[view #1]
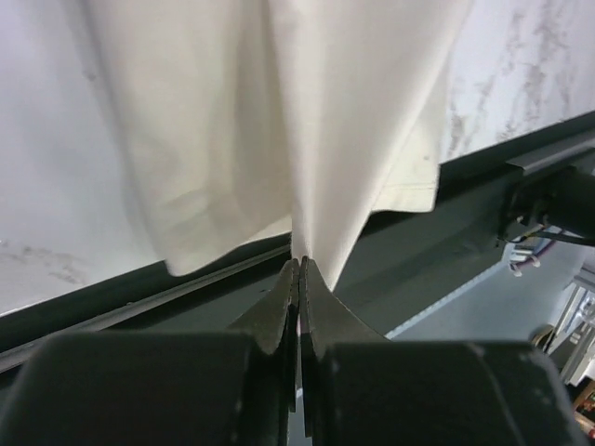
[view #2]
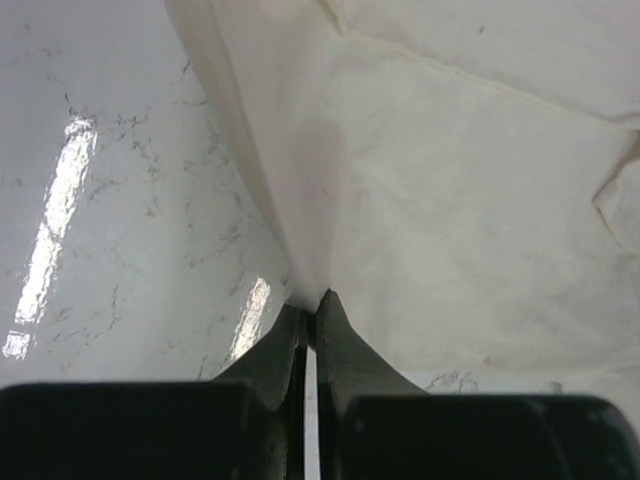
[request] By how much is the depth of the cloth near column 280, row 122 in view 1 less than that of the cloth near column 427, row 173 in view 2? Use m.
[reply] 0.138 m.
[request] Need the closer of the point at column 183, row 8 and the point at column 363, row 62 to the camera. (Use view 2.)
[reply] The point at column 183, row 8.
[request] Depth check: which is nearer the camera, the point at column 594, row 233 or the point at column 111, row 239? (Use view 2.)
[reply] The point at column 111, row 239.
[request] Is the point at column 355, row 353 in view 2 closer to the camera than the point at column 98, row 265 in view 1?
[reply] Yes.
